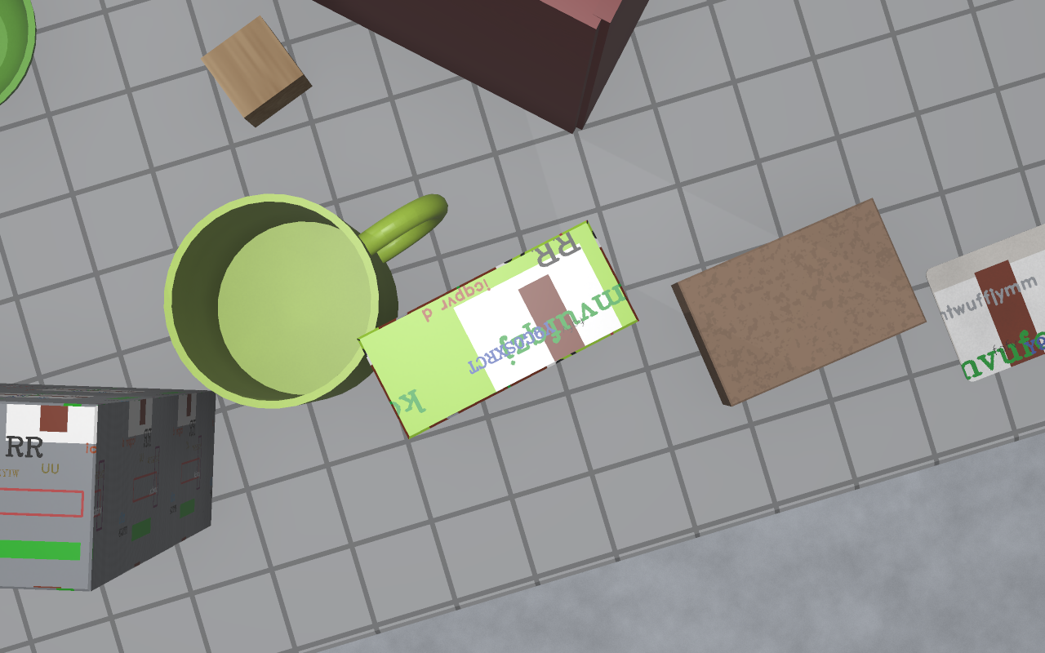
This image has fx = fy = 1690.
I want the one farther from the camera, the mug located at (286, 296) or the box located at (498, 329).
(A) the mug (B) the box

A

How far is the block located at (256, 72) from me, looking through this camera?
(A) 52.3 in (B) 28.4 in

B

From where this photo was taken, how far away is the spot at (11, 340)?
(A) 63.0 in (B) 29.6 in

B

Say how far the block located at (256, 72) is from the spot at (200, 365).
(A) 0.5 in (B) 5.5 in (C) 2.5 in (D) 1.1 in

B

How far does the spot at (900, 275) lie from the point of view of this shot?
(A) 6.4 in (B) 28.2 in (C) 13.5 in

B

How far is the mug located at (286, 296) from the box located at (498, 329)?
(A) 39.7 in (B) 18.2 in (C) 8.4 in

C

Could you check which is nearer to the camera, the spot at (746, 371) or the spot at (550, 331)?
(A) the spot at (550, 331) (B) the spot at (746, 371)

A

